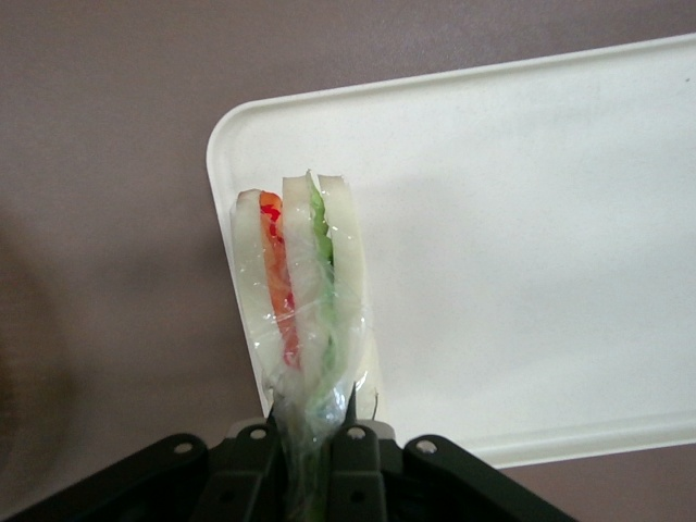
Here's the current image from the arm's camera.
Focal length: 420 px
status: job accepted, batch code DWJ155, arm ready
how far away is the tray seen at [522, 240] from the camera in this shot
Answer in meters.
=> 0.266 meters
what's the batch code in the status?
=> The batch code is DWJ155.
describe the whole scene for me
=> A black gripper is at the bottom of the frame with a plastic-wrapped sandwich showing white bread and red and green filling. The sandwich is over the left end of an off-white rectangular tray, which is otherwise empty. The tray sits on a plain brownish-grey surface.
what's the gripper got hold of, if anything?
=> It's holding the gathered end of the clear wrap around a sandwich.
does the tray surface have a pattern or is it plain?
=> The tray is plain off-white with no obvious pattern.
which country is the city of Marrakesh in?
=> Marrakesh is in Morocco.
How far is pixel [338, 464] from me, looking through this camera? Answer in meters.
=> 0.100 meters
